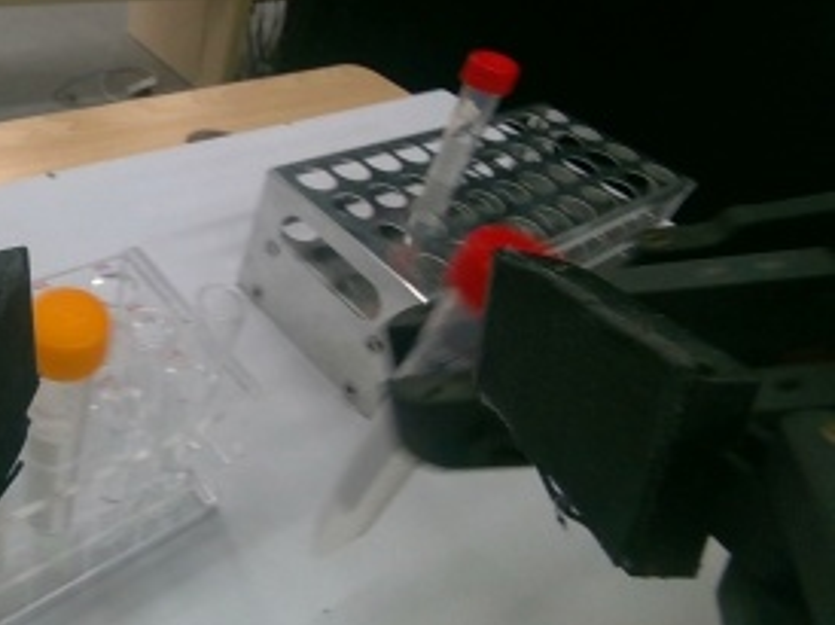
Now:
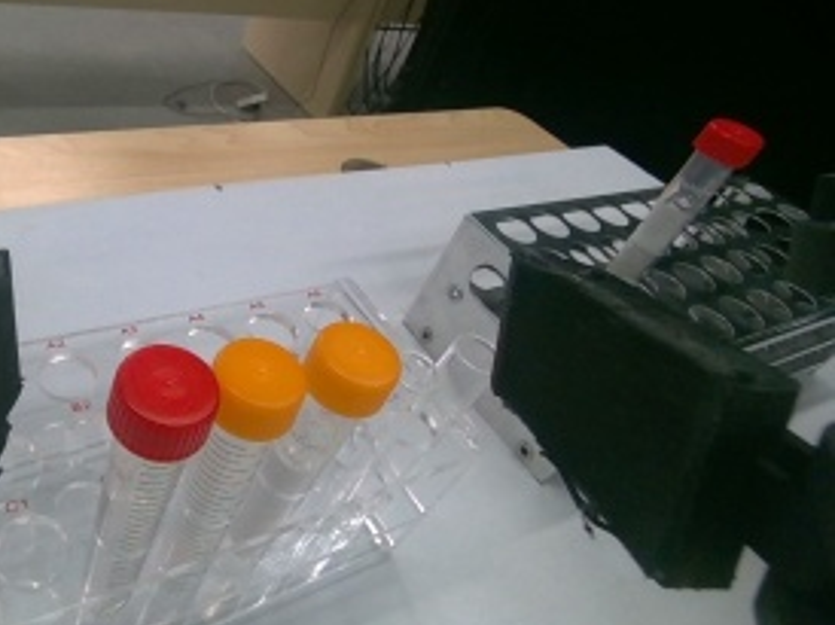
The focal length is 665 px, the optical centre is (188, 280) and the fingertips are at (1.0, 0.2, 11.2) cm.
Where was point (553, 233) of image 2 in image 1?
[353, 177]
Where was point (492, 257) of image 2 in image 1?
[296, 209]
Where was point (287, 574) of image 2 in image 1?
[104, 545]
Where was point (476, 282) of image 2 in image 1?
[291, 234]
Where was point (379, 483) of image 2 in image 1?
[174, 440]
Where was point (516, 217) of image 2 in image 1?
[318, 167]
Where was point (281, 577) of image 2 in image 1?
[98, 549]
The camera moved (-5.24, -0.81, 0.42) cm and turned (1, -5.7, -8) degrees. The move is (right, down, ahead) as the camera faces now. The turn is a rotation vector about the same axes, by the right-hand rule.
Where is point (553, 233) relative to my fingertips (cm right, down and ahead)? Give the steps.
Match in image 1: (353, 177)
Lens distortion: small
With the camera's turn undone = (353, 177) rotated by (-1, 5.7, 8) degrees = (437, 215)
Shift in x = 437 - 553 = -116 px
Pixels from centre = 437 - 188 = 249 px
Depth = (focal length · move right - pixels from centre · move ahead) / shift = (665 · (-5.24) - 249 · 0.42) / (-116) = (-3484.6 - 104.58) / (-116) = -3589.18 / (-116) = 30.9 cm
Right of the camera = (x - centre x) · depth / focal length = (553 - 188) · 30.9 / 665 = 17.0 cm
Down from the camera = (y - centre y) · depth / focal length = (233 - 280) · 30.9 / 665 = -2.2 cm
From the fingertips = (right, down, depth) - fingertips = (17.0, -2.2, 30.9) - (1.0, 0.2, 11.2) = (16.0, -2.4, 19.7) cm
Between the fingers? no
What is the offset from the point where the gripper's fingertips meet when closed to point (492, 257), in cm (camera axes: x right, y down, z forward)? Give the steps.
Match in image 1: (296, 209)
Lens distortion: small
With the camera's turn undone = (296, 209) rotated by (-1, 5.7, 8) degrees = (373, 240)
Shift in x = 373 - 492 = -119 px
Pixels from centre = 373 - 188 = 185 px
Depth = (focal length · move right - pixels from centre · move ahead) / shift = (665 · (-5.24) - 185 · 0.42) / (-119) = (-3484.6 - 77.7) / (-119) = -3562.3 / (-119) = 29.9 cm
Right of the camera = (x - centre x) · depth / focal length = (492 - 188) · 29.9 / 665 = 13.7 cm
Down from the camera = (y - centre y) · depth / focal length = (257 - 280) · 29.9 / 665 = -1.0 cm
From the fingertips = (right, down, depth) - fingertips = (13.7, -1.0, 29.9) - (1.0, 0.2, 11.2) = (12.7, -1.2, 18.7) cm
Between the fingers? no
